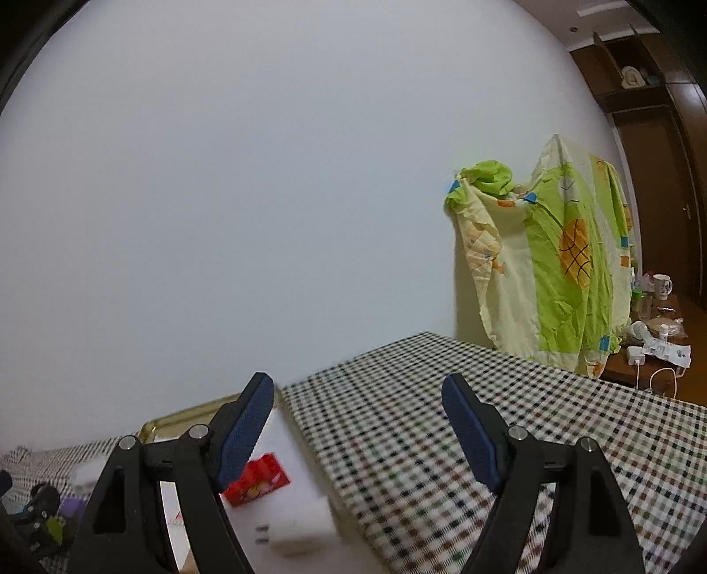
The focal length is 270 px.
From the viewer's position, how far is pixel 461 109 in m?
0.46

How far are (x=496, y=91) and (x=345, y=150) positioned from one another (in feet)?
1.74

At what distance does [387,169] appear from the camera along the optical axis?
16.52 inches

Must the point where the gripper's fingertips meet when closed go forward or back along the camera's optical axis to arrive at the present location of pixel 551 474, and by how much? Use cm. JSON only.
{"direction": "back", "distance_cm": 7.8}

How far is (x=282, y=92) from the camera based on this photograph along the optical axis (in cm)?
31.1

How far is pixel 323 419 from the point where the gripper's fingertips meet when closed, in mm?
198

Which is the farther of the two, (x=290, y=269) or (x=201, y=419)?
(x=290, y=269)

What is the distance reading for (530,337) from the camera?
1.544 ft

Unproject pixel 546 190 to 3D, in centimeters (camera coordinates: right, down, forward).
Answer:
(38.6, -22.9, 41.2)

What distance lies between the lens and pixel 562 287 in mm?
444

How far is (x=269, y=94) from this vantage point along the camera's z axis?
0.997 feet

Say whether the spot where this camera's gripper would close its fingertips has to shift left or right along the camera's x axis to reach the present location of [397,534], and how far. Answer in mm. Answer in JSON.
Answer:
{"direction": "right", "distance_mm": 28}

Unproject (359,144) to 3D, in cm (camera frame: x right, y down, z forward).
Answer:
(0.9, -25.9, 38.8)

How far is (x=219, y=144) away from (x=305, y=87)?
0.17 metres

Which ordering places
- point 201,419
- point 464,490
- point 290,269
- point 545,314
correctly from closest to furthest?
point 464,490 → point 201,419 → point 290,269 → point 545,314

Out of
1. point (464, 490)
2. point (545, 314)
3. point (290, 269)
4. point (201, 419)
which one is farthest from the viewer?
point (545, 314)

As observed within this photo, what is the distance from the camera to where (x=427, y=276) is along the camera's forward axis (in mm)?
492

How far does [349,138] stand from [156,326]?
40.4 cm

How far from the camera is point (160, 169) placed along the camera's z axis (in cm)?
26.2

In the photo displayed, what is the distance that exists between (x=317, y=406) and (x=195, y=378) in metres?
0.19

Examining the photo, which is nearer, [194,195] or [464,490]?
[464,490]

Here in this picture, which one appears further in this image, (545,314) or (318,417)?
(545,314)

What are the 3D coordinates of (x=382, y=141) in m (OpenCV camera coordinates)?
(0.048, -0.277, 0.404)

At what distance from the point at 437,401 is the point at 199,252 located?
13.75 inches

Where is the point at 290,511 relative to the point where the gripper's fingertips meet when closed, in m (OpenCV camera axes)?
(-0.050, 0.121, 0.030)

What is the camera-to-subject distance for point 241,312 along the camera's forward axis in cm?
35.3

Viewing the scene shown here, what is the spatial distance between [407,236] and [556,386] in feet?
1.10
